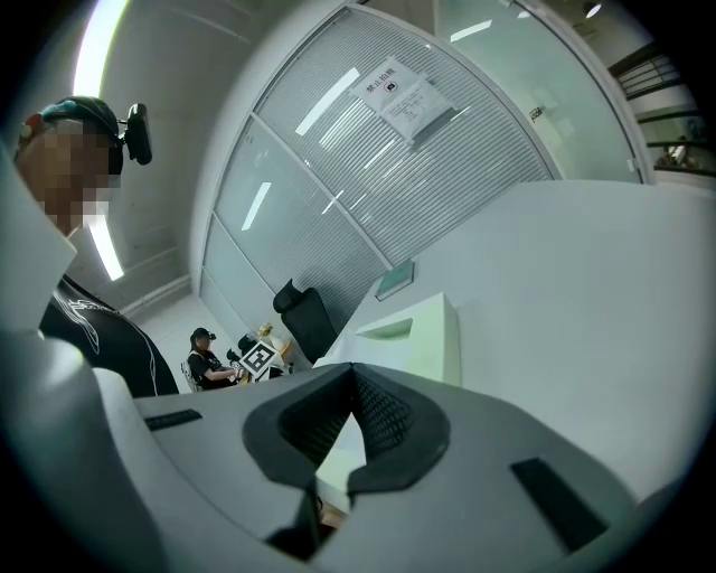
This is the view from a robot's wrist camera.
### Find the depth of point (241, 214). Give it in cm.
Close to 138.4 cm.

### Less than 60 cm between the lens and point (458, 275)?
Yes.

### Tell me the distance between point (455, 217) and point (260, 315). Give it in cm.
Just about 223.8 cm.

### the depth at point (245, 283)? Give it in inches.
It's roughly 70.8 in from the lens.

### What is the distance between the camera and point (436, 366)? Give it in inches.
The depth is 6.9 in.

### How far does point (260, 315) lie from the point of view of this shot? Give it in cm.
It's 195.6 cm away.

